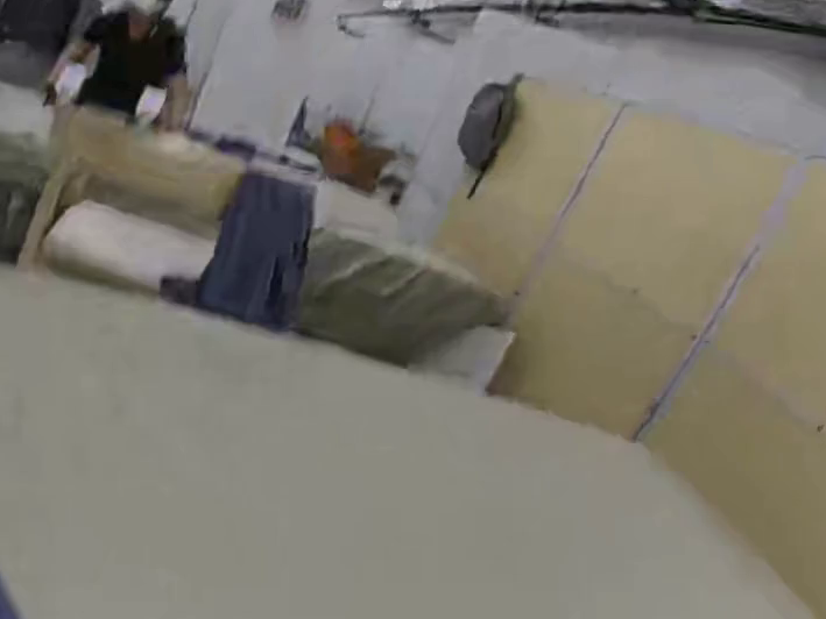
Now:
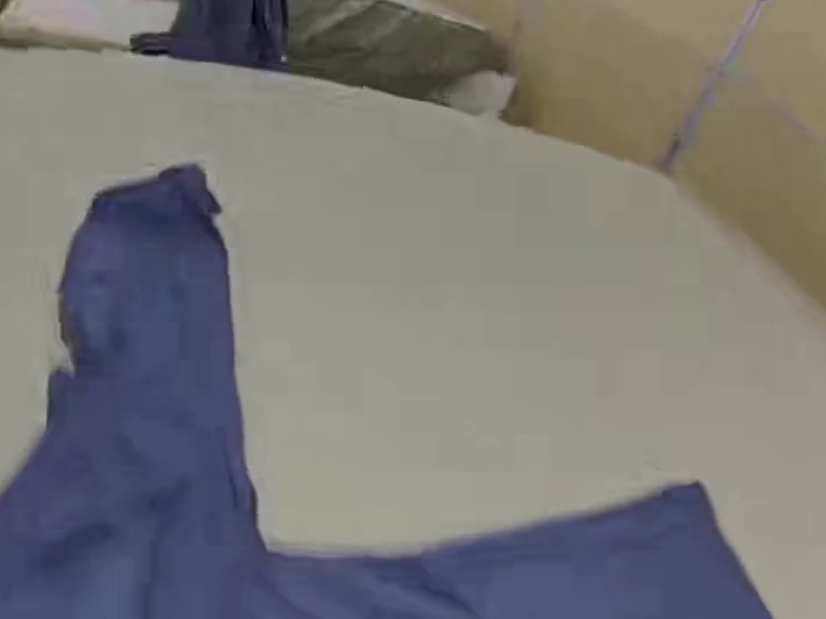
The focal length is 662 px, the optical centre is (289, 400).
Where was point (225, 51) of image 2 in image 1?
[246, 307]
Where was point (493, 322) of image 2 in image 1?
[439, 595]
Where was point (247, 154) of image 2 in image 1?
[257, 415]
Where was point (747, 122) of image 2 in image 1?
[723, 386]
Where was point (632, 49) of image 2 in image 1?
[622, 313]
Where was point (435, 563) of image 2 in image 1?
out of view
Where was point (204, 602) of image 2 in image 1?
out of view
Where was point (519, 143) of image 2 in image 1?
[504, 417]
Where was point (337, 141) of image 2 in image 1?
[329, 410]
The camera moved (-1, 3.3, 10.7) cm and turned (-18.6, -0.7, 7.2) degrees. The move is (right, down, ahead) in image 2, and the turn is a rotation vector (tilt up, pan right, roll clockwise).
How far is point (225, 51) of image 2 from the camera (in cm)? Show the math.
In image 1: (246, 307)
Lens distortion: too large to triangulate
Estimated depth ≈ 99.8 cm
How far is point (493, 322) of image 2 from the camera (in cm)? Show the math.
In image 1: (439, 595)
Lens distortion: too large to triangulate
Estimated depth ≈ 58.9 cm
